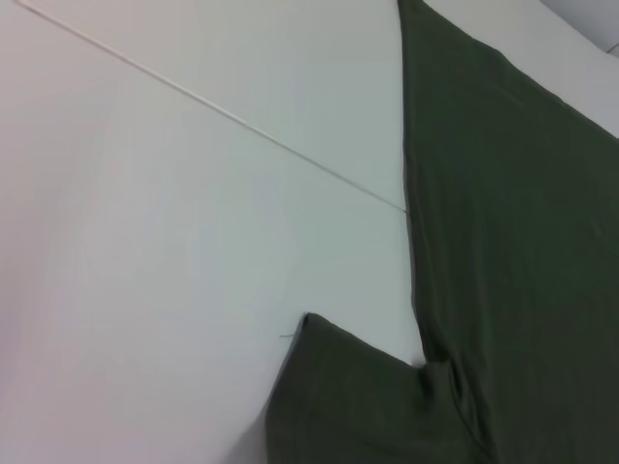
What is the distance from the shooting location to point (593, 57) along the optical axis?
2.873 feet

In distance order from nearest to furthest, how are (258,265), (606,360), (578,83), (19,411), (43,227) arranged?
1. (19,411)
2. (43,227)
3. (258,265)
4. (606,360)
5. (578,83)

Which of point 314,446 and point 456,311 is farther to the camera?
point 456,311

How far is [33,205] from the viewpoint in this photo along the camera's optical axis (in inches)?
10.08

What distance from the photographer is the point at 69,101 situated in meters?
0.297

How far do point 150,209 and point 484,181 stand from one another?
307mm

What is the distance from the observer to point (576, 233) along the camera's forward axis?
54.3 cm

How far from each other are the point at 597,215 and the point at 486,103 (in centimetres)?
15.7

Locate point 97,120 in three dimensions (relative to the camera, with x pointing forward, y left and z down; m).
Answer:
(0.301, 0.104, -0.059)

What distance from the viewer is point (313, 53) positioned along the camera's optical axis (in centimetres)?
45.5

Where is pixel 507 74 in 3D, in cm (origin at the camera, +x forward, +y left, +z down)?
(65.1, -22.4, -17.7)

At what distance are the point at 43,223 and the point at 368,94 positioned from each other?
0.958ft

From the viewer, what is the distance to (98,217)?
10.65 inches

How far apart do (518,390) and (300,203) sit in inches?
7.09

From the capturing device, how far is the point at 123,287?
0.849 ft

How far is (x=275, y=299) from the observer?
30.4 cm

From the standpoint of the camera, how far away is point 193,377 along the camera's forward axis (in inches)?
10.03

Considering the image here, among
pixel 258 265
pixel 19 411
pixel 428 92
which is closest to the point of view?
pixel 19 411

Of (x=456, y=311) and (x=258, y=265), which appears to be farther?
(x=456, y=311)

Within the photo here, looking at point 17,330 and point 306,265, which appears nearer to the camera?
point 17,330

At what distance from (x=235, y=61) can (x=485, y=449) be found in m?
0.283

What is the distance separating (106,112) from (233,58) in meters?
0.116

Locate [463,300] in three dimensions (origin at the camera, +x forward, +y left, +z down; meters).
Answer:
(0.387, -0.105, 0.042)
